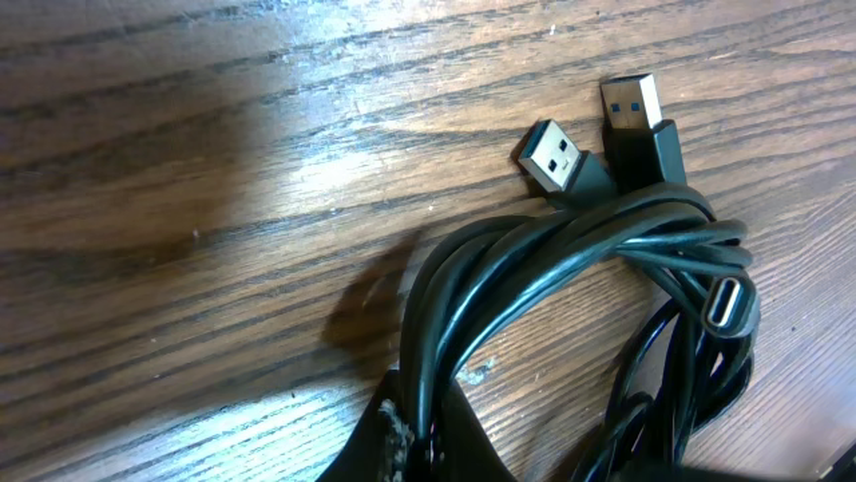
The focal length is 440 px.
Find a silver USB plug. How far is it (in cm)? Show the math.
Position in the image: (551, 153)
Edges: (531, 175), (569, 139)
Size in the image = √((569 - 531)² + (175 - 139)²) = 52 px
Real size ≈ 1.3 cm
Distance = focal length · real size / size in the image = 440 · 1.3 / 52 = 11.0 cm
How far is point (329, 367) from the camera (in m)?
0.096
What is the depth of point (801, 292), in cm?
21.9
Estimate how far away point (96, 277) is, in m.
0.069
